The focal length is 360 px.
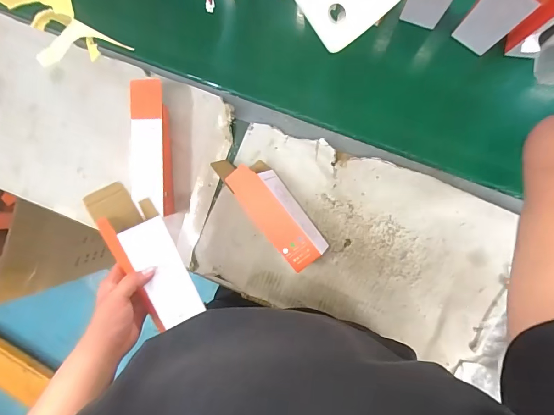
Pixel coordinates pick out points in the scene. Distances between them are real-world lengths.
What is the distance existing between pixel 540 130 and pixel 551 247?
17.5 centimetres

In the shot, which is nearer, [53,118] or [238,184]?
[238,184]

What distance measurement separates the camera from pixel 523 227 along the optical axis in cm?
45.9

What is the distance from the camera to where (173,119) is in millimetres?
669

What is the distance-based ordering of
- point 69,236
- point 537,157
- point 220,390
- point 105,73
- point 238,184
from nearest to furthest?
point 220,390
point 537,157
point 238,184
point 105,73
point 69,236

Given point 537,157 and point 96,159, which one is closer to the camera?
point 537,157

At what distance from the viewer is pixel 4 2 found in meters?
0.25

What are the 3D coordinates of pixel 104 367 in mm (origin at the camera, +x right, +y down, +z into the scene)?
(-215, 200, 446)

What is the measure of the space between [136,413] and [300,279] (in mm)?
425

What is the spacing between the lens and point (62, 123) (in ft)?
2.33

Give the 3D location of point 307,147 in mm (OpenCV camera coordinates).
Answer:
(53, -106, 636)

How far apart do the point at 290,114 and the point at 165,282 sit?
1.170 ft

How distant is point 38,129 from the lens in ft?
2.33

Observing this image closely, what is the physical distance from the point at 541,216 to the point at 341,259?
0.30 meters

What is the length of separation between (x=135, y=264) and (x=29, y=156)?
0.41 meters

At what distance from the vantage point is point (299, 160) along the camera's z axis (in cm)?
64.3

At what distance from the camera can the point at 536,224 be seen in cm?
44.2

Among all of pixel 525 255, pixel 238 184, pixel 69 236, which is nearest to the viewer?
pixel 525 255

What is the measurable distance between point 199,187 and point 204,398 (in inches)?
17.92

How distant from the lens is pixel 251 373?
0.957 feet

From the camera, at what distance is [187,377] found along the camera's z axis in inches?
11.85

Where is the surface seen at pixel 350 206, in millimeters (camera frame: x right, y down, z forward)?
(129, -2, 640)

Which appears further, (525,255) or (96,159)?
(96,159)
